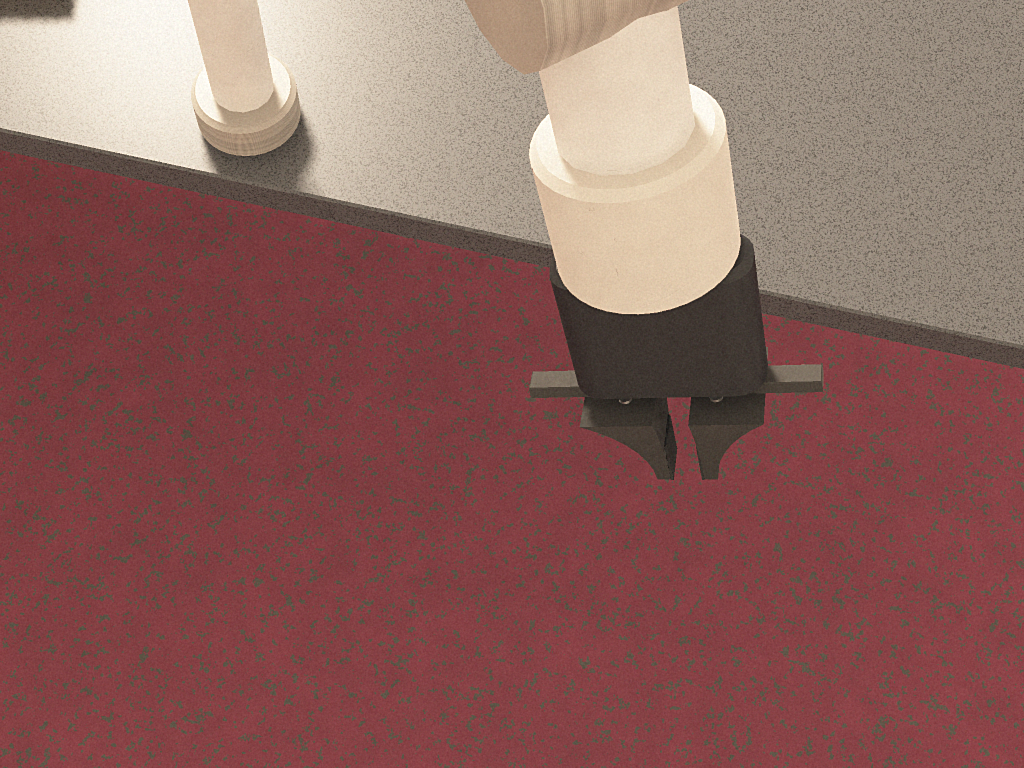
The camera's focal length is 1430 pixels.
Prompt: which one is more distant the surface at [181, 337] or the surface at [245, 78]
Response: The surface at [181, 337] is the more distant one.

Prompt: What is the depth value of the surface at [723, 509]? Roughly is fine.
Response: Maybe 180 centimetres.

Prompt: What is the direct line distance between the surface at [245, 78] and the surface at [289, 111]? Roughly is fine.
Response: Estimated: 5 centimetres.

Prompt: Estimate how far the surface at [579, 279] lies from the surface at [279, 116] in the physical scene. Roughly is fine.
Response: Straight line: 61 centimetres.

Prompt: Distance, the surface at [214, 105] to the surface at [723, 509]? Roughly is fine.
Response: They're about 97 centimetres apart.

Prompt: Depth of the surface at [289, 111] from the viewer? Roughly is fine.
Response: It's 103 centimetres away.

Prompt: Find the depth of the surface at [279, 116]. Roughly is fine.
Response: The camera is 103 centimetres from the surface at [279, 116].

